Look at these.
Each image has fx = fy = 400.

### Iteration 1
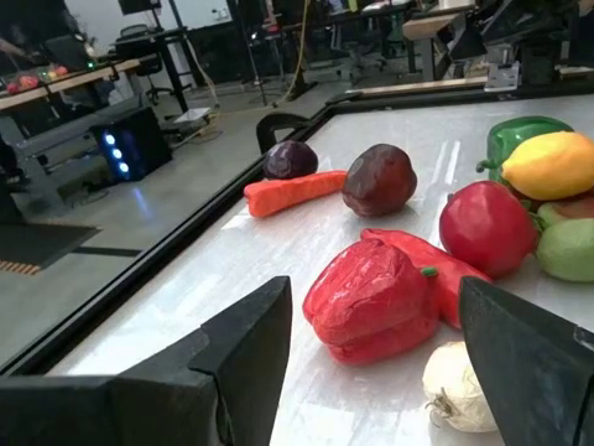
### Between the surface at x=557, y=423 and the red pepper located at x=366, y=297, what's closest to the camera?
the surface at x=557, y=423

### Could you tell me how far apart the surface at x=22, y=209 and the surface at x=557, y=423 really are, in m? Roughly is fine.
My estimate is 4.1 metres.

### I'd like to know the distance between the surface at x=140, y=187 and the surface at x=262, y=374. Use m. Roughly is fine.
Around 3.5 metres.


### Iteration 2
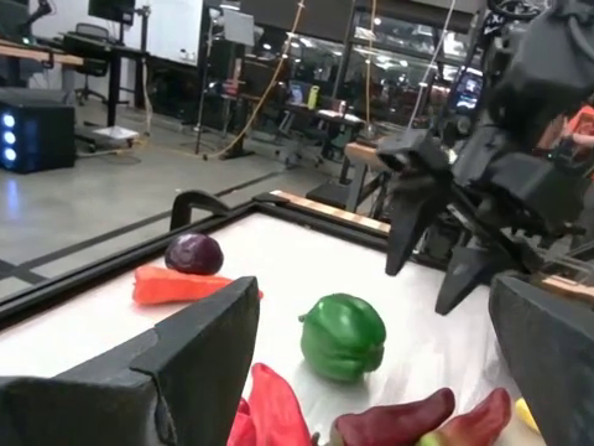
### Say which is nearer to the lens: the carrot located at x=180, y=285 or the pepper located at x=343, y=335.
The pepper is the nearer one.

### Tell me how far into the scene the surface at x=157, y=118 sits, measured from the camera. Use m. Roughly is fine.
The camera is 5.5 metres from the surface at x=157, y=118.

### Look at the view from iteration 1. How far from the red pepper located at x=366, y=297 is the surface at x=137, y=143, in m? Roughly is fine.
I get 3.6 metres.


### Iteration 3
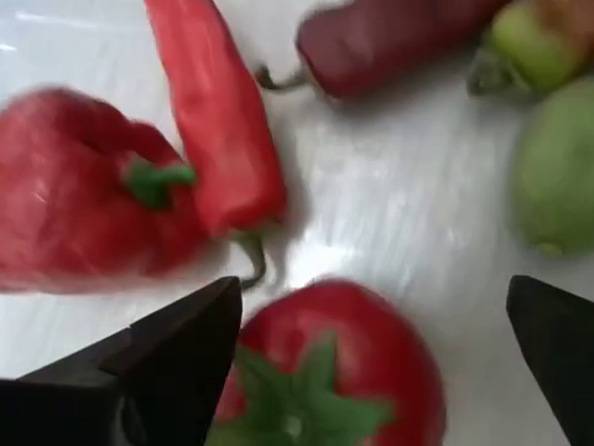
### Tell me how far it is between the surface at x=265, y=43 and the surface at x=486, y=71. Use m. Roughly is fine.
0.1 metres

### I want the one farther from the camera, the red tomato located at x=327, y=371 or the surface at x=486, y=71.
The farther one is the surface at x=486, y=71.

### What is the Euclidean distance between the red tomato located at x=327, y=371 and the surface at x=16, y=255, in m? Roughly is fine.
Close to 0.1 metres.

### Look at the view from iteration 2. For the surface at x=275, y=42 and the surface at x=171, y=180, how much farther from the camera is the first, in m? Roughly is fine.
Around 1.0 metres deeper.

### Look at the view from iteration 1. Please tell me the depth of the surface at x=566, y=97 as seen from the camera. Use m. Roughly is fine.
Somewhere near 0.6 metres.

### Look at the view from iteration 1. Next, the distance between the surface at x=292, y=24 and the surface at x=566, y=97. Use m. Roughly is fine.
Estimated: 4.0 metres.

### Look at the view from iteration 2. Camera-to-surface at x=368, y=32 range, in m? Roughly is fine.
The depth is 4.4 metres.

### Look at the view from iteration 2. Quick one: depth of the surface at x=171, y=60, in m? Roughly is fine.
I'd say 5.0 metres.

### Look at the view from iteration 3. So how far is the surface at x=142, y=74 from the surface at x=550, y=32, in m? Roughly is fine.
Just about 0.2 metres.

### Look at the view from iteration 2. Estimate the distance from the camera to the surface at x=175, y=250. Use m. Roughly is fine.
Close to 0.5 metres.

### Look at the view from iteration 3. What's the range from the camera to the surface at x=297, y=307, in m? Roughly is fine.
About 0.1 metres from the camera.

